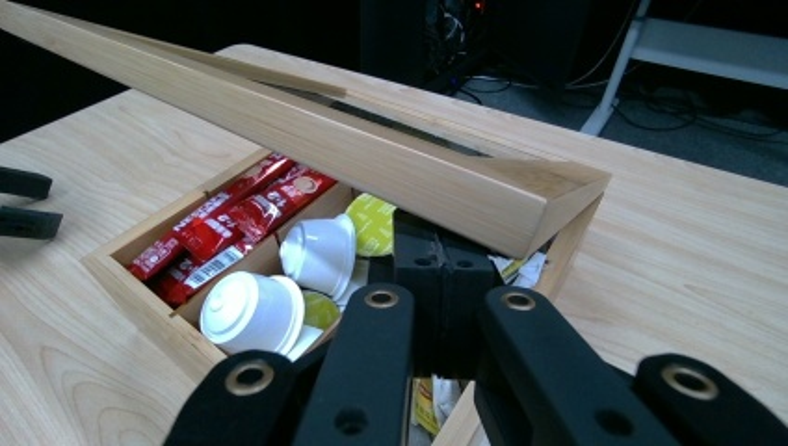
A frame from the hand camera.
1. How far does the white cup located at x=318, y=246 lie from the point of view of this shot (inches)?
8.8 in.
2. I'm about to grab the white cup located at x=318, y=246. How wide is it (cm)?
4.2 cm.
